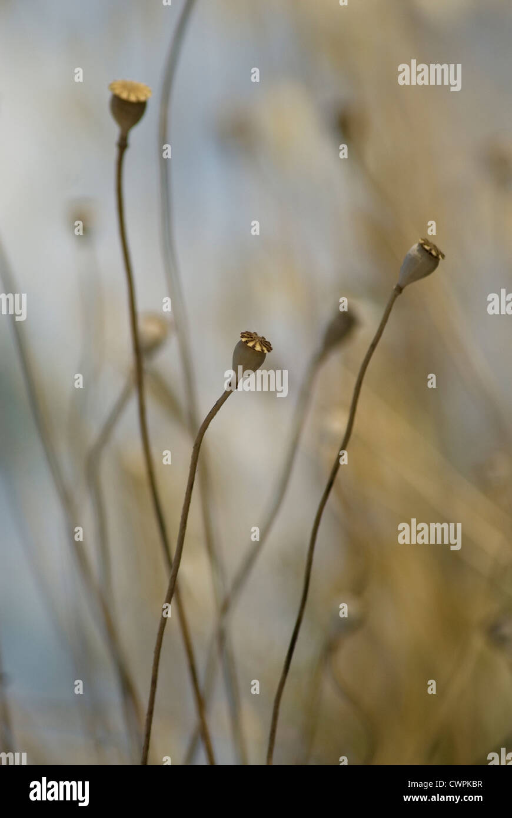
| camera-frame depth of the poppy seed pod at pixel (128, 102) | 29.4 cm |
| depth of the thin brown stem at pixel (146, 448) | 31.7 cm |
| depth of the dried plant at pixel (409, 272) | 29.4 cm |
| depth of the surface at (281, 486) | 41.5 cm |
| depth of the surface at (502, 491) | 41.2 cm |
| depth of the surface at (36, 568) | 41.1 cm |
